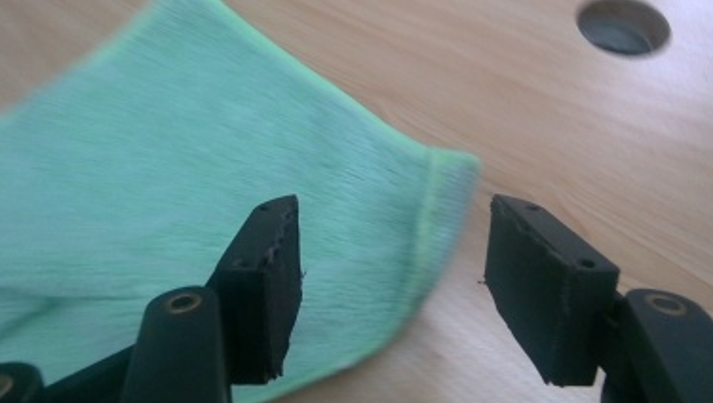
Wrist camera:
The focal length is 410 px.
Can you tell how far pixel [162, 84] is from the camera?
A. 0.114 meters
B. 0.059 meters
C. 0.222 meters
C
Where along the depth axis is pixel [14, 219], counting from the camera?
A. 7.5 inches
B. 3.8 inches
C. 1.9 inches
A
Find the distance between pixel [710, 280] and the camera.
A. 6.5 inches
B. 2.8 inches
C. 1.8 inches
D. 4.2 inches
A
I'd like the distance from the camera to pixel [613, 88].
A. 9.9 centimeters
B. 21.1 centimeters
B
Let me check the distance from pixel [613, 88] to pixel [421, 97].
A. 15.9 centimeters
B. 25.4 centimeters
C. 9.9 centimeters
C
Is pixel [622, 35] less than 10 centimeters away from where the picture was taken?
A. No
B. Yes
A
